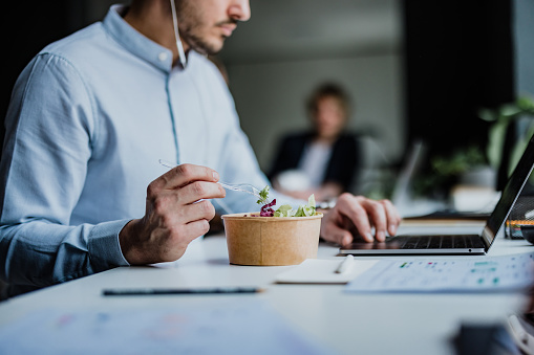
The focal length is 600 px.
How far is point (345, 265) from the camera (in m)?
0.849
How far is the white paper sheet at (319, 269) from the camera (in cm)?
84.4
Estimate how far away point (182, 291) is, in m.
0.720
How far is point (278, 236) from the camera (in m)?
0.951
